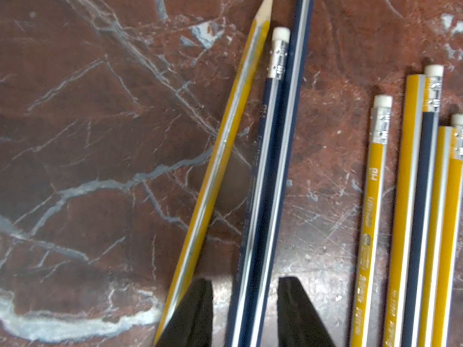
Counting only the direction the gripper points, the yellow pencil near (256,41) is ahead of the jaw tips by 5.5 centimetres.
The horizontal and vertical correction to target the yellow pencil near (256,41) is 0.5 centimetres right and 6.9 centimetres up.
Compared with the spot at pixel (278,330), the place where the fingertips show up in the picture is higher.
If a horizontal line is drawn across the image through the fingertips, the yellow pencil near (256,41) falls above it.
